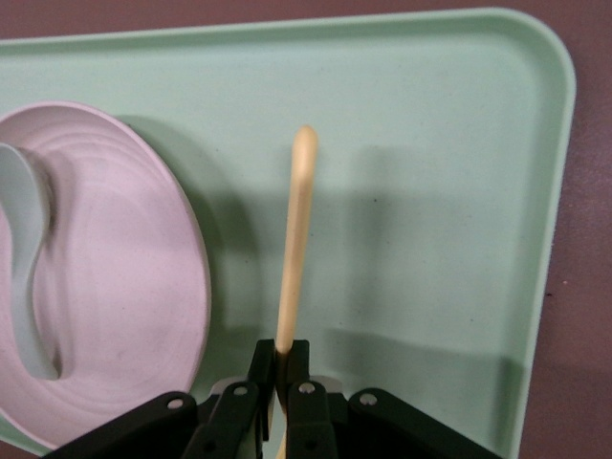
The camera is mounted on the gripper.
is the point seen at (294, 240) nearer to camera compared to the plate seen at (124, 278)
Yes
From the camera's point of view, how much farther is the point at (10, 276) than the point at (149, 251)? Tell me briefly.
My estimate is 3.5 centimeters.
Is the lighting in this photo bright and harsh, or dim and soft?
Dim and soft
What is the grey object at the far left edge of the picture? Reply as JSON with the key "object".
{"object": "spoon"}
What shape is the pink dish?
Round
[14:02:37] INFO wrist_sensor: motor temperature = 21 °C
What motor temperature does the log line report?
The log line reports a motor temperature of 21 °C.
